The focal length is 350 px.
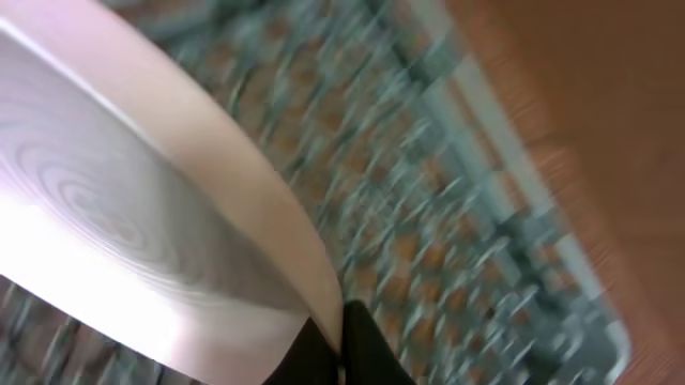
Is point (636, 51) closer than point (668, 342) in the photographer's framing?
Yes

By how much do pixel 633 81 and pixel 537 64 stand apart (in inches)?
4.18

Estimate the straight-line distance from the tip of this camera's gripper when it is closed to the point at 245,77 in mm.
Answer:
284

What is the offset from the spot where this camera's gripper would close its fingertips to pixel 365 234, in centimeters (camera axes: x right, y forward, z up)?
(2.6, 25.0, -0.8)

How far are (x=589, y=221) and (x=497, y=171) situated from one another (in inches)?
8.79

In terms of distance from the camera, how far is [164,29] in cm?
30.9

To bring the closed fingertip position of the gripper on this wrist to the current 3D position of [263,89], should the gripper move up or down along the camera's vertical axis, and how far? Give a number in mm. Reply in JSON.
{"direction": "up", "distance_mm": 131}

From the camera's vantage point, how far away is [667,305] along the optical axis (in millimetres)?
452

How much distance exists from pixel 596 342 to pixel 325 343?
0.387 metres

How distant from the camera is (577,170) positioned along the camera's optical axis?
1.529ft

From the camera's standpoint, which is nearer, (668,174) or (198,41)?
(198,41)

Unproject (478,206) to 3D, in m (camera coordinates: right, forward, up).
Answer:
(0.151, 0.376, -0.017)

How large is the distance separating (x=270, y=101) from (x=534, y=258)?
0.310 meters

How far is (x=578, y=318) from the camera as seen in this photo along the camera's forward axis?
346 millimetres

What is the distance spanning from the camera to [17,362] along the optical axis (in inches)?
10.53

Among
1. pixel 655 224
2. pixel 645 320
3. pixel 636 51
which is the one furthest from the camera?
pixel 645 320

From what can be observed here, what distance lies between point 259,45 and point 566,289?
15.17 inches

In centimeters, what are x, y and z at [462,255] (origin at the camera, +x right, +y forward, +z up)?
(13.3, 37.2, -6.9)

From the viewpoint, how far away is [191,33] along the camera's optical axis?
0.315 metres

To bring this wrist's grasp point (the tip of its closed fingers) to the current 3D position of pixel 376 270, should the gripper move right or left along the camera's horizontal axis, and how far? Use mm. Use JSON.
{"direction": "right", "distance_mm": 37}

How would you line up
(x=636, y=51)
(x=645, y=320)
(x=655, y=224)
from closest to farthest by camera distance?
1. (x=636, y=51)
2. (x=655, y=224)
3. (x=645, y=320)

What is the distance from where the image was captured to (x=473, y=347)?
0.363 m

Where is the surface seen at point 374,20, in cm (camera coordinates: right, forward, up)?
(3.7, 37.0, 18.2)

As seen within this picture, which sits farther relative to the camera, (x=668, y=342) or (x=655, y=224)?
(x=668, y=342)

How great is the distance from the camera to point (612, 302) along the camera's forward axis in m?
0.454

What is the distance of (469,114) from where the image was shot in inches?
13.30

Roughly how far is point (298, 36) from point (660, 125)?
390 millimetres
